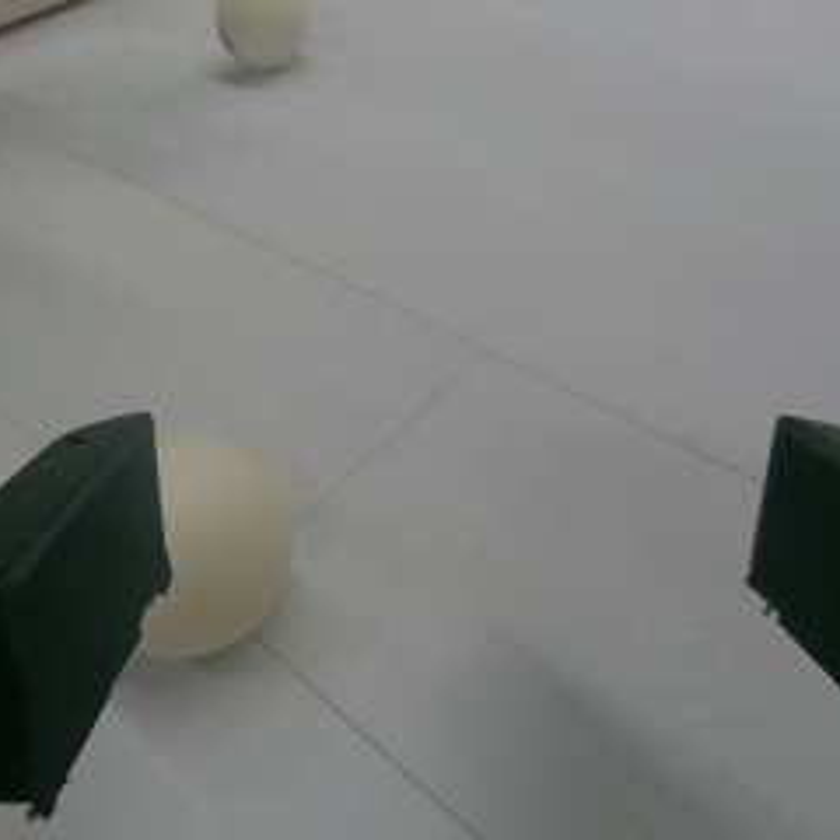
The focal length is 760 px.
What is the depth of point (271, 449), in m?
0.181
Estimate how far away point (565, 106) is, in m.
0.285
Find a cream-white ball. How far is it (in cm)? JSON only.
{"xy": [225, 509], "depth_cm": 12.9}
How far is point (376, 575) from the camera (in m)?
0.154
